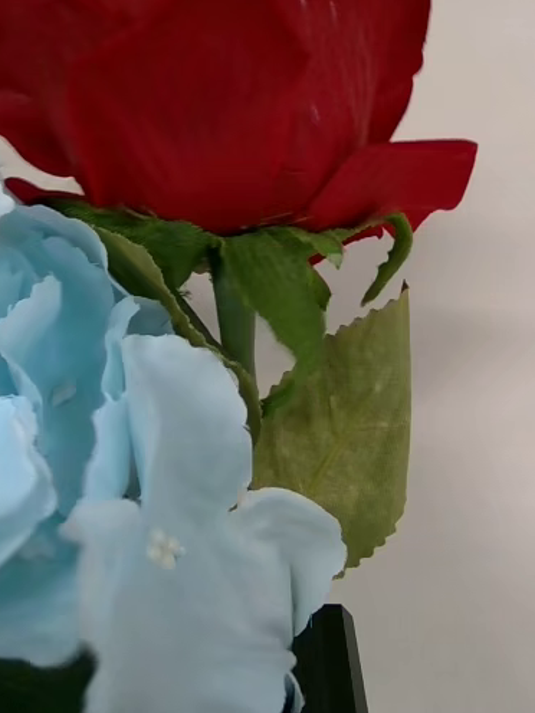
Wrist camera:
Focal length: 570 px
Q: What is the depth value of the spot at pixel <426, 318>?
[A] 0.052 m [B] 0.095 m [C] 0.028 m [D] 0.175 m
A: [D]
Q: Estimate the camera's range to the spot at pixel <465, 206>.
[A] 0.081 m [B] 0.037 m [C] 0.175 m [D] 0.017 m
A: [C]
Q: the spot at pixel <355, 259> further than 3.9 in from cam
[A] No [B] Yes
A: [B]
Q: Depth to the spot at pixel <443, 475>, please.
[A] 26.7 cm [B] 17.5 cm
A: [B]
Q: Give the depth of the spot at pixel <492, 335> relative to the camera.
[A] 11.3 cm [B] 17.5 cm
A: [B]
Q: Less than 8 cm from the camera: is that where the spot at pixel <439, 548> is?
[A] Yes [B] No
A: [B]
